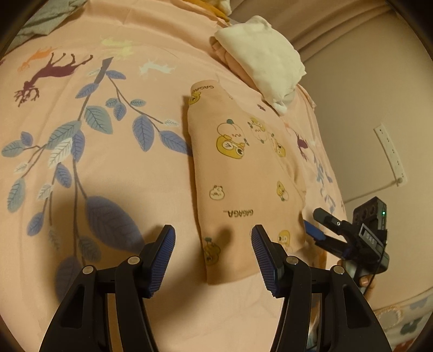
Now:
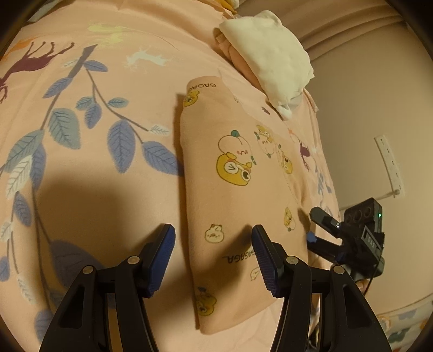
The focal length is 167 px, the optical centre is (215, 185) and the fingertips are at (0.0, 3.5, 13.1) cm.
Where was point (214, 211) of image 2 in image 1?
[215, 176]
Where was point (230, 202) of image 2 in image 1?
[228, 170]
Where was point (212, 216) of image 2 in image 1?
[214, 180]
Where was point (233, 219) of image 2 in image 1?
[231, 183]
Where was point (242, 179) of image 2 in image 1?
[237, 154]
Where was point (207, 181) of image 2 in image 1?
[209, 154]
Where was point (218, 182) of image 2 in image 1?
[217, 155]
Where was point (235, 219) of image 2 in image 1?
[232, 184]
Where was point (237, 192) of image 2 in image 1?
[233, 164]
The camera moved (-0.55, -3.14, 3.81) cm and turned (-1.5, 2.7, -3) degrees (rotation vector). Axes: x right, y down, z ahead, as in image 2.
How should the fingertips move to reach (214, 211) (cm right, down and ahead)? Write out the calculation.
Match in image 1: (215, 176)
Lens distortion: small
Without the rotation = (215, 176) rotated by (1.5, -2.7, 3) degrees = (208, 171)
Parallax in y = 171 - 211 = -40 px
Pixels from centre = 171 - 185 = -14 px
Depth = (focal length · move down - pixels from centre · move ahead) / parallax = (167 · (-3.14) - (-14) · 3.81) / (-40) = (-524.38 - (-53.34)) / (-40) = -471.04 / (-40) = 11.8 cm
Right of the camera = (x - centre x) · depth / focal length = (214 - 215) · 11.8 / 167 = -0.1 cm
Down from the camera = (y - centre y) · depth / focal length = (211 - 185) · 11.8 / 167 = 1.8 cm
Offset = (right, down, depth) - fingertips = (-0.1, 1.8, 11.8) - (0.0, 3.5, 13.1) = (-0.1, -1.7, -1.3) cm
Would closing now pinch that exact spot? no
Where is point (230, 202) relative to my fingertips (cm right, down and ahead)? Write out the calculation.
Match in image 1: (228, 170)
Lens distortion: small
Without the rotation = (228, 170) rotated by (1.5, -2.7, 3) degrees = (221, 166)
Parallax in y = 166 - 202 = -36 px
Pixels from centre = 166 - 185 = -19 px
Depth = (focal length · move down - pixels from centre · move ahead) / parallax = (167 · (-3.14) - (-19) · 3.81) / (-36) = (-524.38 - (-72.39)) / (-36) = -451.99 / (-36) = 12.6 cm
Right of the camera = (x - centre x) · depth / focal length = (230 - 215) · 12.6 / 167 = 1.1 cm
Down from the camera = (y - centre y) · depth / focal length = (202 - 185) · 12.6 / 167 = 1.3 cm
Offset = (right, down, depth) - fingertips = (1.1, 1.3, 12.6) - (0.0, 3.5, 13.1) = (1.1, -2.2, -0.5) cm
Would closing now pinch that exact spot? no
